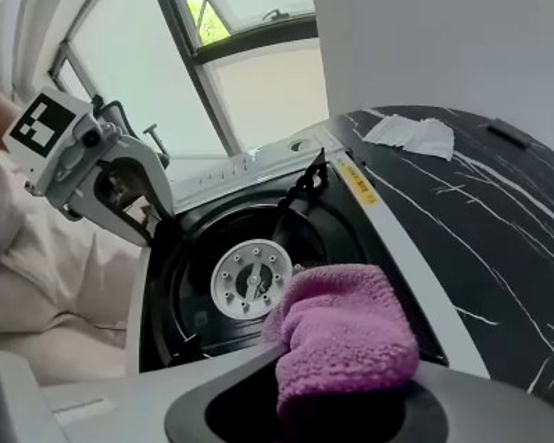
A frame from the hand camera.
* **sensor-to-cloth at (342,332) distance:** 0.068 m
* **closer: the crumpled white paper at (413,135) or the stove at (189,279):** The stove
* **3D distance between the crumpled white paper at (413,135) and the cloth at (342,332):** 0.416 m
